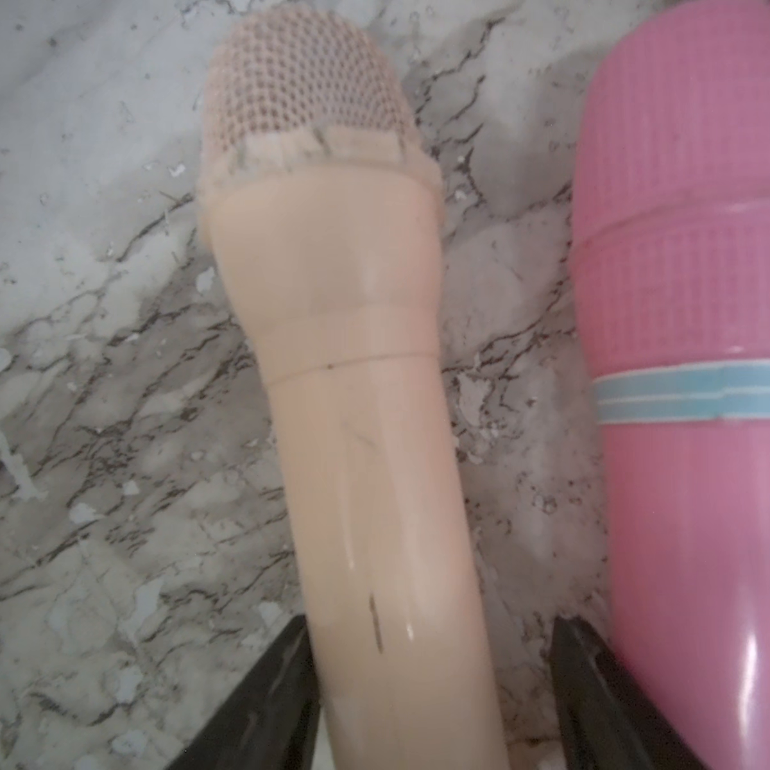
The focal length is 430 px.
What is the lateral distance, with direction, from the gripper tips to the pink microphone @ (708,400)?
Right: 4.7 centimeters

